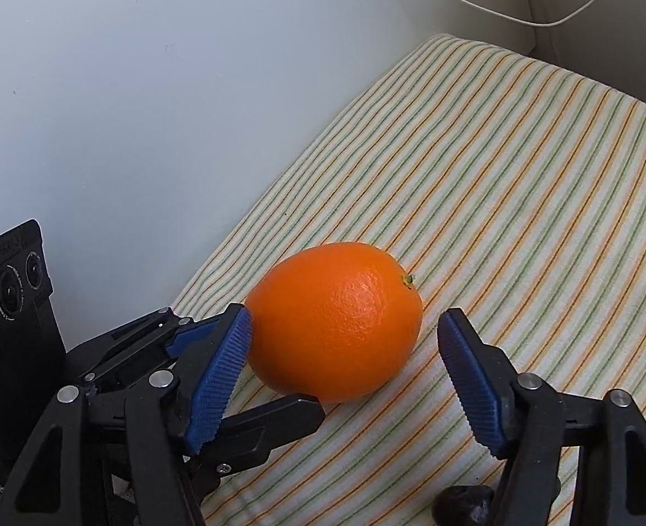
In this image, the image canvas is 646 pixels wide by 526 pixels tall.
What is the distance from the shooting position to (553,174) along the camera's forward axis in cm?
13.3

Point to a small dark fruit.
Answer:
(461, 509)

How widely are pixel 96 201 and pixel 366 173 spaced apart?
0.17m

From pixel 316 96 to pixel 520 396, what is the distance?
219mm

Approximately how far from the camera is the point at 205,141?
200mm

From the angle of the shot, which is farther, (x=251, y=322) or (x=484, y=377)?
(x=251, y=322)

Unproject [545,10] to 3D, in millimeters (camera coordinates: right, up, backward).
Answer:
(240, 265, -231)

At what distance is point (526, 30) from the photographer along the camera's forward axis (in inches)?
10.70

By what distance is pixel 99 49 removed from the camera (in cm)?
12.8

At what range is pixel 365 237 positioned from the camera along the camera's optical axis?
0.595 feet

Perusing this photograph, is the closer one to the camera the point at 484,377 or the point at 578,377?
the point at 484,377

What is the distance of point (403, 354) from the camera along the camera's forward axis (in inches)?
4.83

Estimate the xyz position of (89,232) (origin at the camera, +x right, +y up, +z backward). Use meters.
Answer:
(-0.157, 0.016, -0.189)

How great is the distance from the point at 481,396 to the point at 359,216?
0.13 m

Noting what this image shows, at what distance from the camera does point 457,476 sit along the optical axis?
11.2 cm

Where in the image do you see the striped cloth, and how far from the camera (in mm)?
[561, 207], 126 mm

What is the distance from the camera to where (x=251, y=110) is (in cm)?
20.2

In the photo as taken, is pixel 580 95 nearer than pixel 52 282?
Yes

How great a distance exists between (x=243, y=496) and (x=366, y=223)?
0.560ft
